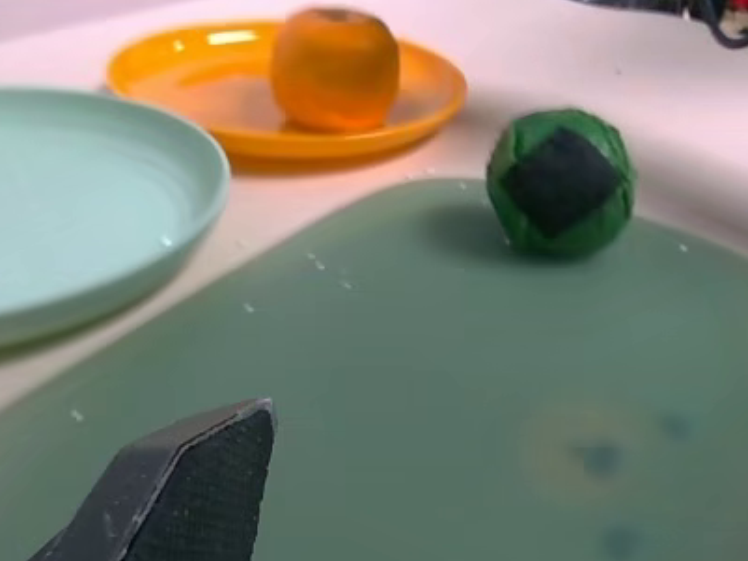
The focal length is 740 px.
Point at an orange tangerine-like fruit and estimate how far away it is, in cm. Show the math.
Location: (334, 68)
Edge pixels: (271, 69), (398, 69)
Size in pixels = 398 - 271 = 127 px
True size ≈ 6.4 cm
Depth = focal length * true size / size in pixels = 740 * 6.4 / 127 = 37.3 cm
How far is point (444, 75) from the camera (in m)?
0.44
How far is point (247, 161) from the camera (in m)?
0.35
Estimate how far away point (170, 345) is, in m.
0.24
